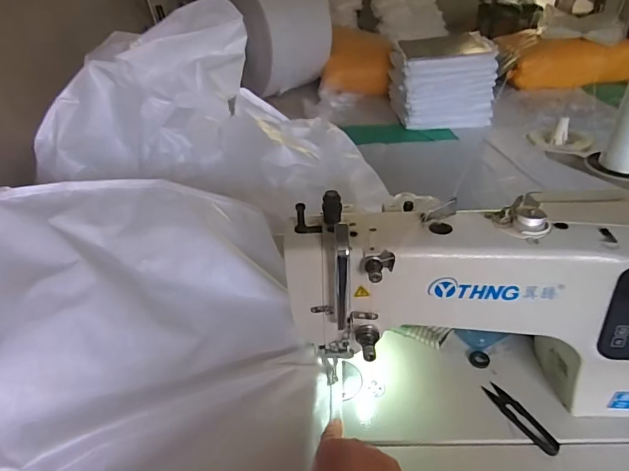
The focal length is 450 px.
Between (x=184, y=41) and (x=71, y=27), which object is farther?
(x=71, y=27)

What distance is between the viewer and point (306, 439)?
49.5cm

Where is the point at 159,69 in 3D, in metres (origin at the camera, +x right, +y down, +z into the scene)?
(-0.435, -0.467, 1.274)

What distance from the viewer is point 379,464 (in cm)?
41.6

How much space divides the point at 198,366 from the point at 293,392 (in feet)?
0.388

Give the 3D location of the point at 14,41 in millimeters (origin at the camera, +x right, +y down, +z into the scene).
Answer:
(-1233, -796, 1867)

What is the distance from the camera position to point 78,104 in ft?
3.581

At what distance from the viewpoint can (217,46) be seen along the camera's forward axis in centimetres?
129.7

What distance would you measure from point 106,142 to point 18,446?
0.829 meters

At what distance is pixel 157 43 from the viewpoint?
125.0 centimetres

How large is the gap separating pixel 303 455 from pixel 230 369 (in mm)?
133

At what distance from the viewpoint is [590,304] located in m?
0.425

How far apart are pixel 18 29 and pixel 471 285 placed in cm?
220.2

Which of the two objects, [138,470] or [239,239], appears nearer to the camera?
[138,470]

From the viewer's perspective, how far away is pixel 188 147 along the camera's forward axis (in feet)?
3.816

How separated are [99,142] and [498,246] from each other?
1.018 m

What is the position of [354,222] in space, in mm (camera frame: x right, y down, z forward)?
(40, -12, 452)

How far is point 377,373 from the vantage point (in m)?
0.577

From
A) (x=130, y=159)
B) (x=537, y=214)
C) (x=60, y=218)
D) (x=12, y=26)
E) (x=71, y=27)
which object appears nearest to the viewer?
(x=537, y=214)

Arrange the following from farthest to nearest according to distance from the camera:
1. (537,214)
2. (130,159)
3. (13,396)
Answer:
(130,159) → (13,396) → (537,214)

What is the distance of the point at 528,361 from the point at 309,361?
0.941ft

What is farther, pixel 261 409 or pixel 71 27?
pixel 71 27

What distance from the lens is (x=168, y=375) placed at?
527 millimetres
